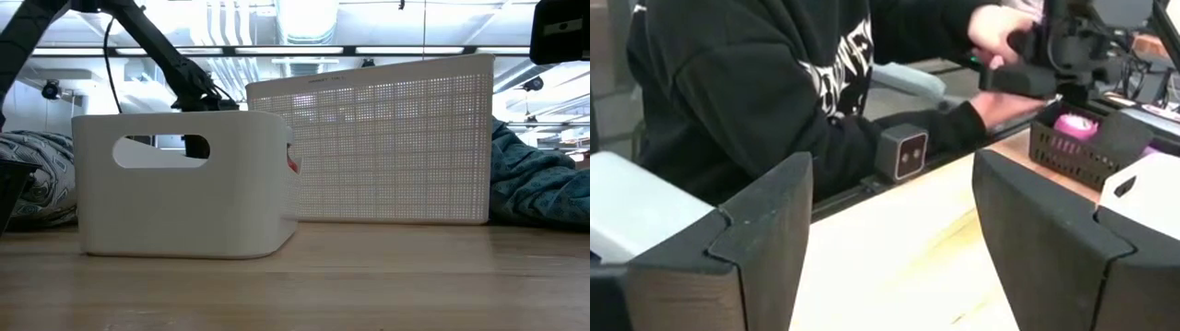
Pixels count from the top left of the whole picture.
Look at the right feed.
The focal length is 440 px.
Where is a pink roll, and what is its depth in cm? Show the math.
Position in the image: (1074, 127)
Edges: (1058, 119), (1095, 133)
Span in the image = √((1095 − 1058)² + (133 − 119)²) = 40 px
Physical span ≈ 4.4 cm
Depth = focal length × physical span ÷ span in the image = 440 × 4.4 ÷ 40 = 48.4 cm
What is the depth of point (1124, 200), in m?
0.370
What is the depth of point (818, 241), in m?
0.377
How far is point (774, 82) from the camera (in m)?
0.409
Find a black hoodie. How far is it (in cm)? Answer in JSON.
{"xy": [756, 24], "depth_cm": 40.9}
